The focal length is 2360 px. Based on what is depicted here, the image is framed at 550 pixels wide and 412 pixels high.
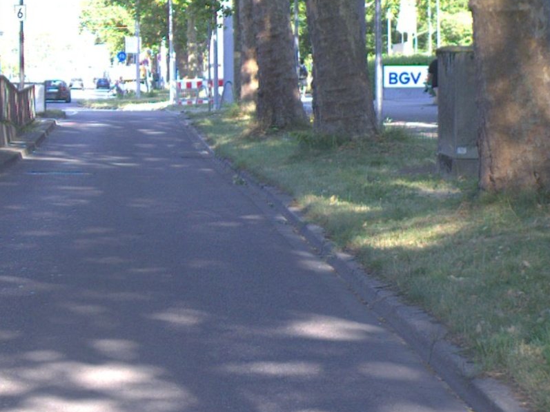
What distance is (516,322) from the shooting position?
470 inches

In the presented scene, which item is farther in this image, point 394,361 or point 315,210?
point 315,210

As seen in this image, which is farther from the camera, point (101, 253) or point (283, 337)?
point (101, 253)

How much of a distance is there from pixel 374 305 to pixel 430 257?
1152 mm

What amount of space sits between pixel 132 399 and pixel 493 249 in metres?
5.31

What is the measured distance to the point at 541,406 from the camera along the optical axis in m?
9.81

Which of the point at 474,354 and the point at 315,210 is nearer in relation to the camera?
the point at 474,354

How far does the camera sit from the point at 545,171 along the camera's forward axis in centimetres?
1734

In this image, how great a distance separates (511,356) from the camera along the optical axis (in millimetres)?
11044

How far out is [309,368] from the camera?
11.8 m

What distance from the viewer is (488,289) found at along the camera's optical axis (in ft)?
44.1

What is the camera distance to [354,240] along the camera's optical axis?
18205 millimetres

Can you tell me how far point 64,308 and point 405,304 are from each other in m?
2.05

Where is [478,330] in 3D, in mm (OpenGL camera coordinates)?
(1020, -621, -11989)

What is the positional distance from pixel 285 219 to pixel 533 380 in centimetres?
1204

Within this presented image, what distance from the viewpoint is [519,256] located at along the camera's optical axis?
49.1 ft

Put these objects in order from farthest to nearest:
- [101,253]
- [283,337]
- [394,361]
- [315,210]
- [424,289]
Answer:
[315,210] > [101,253] > [424,289] > [283,337] > [394,361]

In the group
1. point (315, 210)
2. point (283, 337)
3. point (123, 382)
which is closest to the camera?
point (123, 382)

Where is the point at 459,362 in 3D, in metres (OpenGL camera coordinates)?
(0.88, -0.75, -11.47)

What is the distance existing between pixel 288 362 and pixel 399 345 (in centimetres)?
91

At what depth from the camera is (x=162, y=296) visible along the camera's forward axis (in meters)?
15.0

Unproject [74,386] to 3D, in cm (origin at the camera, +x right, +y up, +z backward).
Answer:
(-92, -82, -1081)

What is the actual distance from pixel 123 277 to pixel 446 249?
87.5 inches
